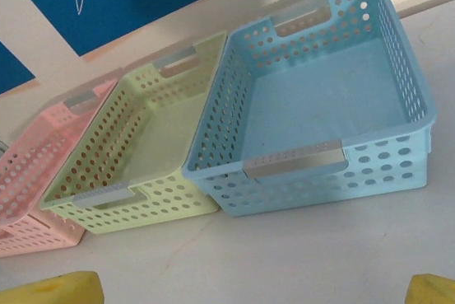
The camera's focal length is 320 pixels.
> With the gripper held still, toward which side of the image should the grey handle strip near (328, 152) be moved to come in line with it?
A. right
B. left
B.
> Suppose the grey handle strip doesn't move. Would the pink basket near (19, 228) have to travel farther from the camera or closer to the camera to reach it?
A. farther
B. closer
B.
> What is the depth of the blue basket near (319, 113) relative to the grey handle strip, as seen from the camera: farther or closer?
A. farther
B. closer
A.
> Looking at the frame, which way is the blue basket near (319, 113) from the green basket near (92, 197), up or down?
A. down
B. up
B.
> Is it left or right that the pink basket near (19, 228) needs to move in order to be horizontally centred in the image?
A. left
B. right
B.
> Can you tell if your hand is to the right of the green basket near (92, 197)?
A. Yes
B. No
A.
